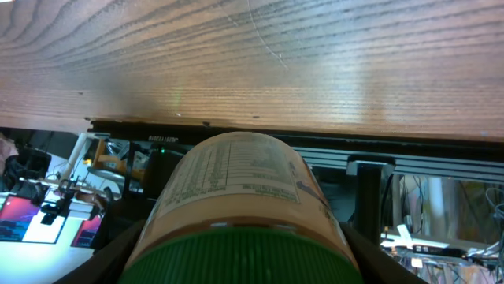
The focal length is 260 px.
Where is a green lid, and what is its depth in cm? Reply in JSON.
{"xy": [240, 255], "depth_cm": 5.7}
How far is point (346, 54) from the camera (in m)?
0.166
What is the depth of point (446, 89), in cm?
17.6
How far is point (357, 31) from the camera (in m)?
0.148
